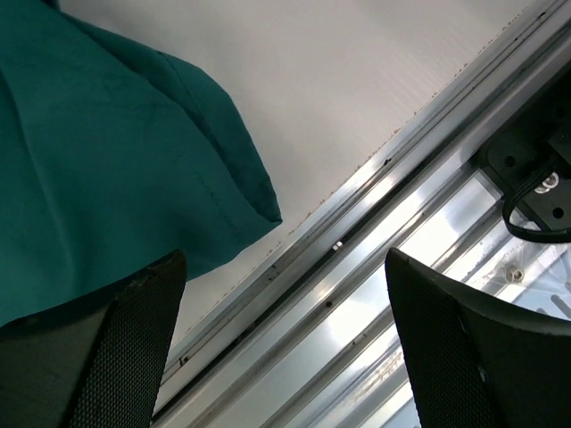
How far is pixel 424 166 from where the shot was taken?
21.4 centimetres

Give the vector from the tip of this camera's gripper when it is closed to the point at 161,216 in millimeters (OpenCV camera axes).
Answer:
(-65, -15, 38)

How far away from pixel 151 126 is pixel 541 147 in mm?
213

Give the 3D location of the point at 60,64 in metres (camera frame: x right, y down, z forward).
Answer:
(-0.114, -0.073, 0.177)

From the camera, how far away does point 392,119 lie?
207mm

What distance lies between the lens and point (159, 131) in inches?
7.13

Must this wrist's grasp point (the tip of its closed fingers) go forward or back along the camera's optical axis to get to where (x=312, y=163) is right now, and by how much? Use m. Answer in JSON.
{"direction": "forward", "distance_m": 0.057}

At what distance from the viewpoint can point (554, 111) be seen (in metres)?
0.197

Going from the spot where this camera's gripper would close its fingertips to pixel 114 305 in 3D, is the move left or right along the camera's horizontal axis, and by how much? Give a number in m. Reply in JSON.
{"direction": "left", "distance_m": 0.042}

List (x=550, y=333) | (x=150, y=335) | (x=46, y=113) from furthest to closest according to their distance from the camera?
(x=46, y=113), (x=150, y=335), (x=550, y=333)

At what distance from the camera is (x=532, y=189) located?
194 millimetres

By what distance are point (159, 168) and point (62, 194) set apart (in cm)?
5.2

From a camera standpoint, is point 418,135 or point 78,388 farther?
point 418,135

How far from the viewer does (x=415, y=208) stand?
20.7 centimetres

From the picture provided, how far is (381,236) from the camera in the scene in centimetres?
20.7

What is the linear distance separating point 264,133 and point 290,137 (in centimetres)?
1.5

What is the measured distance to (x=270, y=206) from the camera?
0.659 ft

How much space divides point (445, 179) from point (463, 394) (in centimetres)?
14.8

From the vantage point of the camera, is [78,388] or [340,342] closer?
[78,388]

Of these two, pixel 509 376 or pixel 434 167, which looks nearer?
pixel 509 376

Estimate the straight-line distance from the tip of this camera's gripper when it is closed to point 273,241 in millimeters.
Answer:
57

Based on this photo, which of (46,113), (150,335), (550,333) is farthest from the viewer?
(46,113)

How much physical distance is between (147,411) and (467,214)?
0.190m

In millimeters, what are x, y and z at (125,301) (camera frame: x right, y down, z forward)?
(-44, 25, 95)

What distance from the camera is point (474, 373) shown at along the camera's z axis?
0.078 m

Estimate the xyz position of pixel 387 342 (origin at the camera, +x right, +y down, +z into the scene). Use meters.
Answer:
(0.060, 0.078, 0.205)

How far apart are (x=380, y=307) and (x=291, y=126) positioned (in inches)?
4.69
